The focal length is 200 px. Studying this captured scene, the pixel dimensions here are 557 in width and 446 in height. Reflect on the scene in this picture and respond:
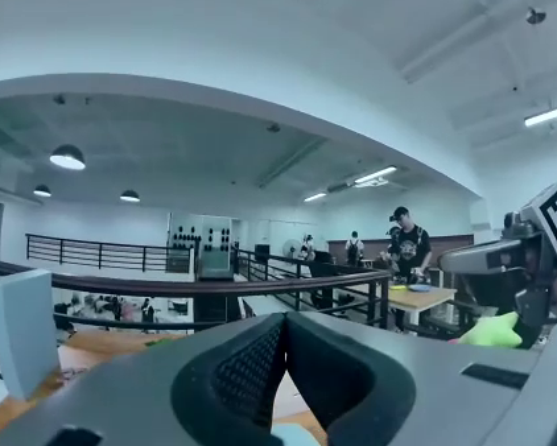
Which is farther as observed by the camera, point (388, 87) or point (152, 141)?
point (152, 141)

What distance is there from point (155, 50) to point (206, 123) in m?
2.67

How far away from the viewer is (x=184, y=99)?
3.630 feet

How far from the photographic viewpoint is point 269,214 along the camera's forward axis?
613.7cm

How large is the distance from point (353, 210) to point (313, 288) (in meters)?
5.04

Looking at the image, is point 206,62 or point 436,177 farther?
point 436,177

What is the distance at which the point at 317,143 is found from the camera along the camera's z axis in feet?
12.62

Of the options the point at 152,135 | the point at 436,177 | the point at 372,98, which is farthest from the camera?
the point at 152,135

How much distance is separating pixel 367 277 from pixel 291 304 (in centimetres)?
189.6

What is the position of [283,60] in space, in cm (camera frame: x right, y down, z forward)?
(3.4, -124.9, 126.1)

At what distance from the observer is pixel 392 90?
6.093 ft

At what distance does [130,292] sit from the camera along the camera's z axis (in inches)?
32.97

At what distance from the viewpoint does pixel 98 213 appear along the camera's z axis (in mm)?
4770

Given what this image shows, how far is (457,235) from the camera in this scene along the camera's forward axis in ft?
12.12

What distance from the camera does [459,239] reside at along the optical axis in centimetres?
364.8

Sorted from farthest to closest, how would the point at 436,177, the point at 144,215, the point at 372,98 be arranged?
1. the point at 144,215
2. the point at 436,177
3. the point at 372,98

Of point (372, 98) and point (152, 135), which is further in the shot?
point (152, 135)

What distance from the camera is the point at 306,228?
6.22 m

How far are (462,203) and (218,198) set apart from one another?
6.49 meters

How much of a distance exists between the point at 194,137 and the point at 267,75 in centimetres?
323.5

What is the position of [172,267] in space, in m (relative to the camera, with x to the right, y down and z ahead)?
(-3.349, 1.418, 5.818)

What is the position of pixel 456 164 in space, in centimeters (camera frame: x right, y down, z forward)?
(273.4, -88.2, 238.8)

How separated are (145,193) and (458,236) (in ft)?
27.11
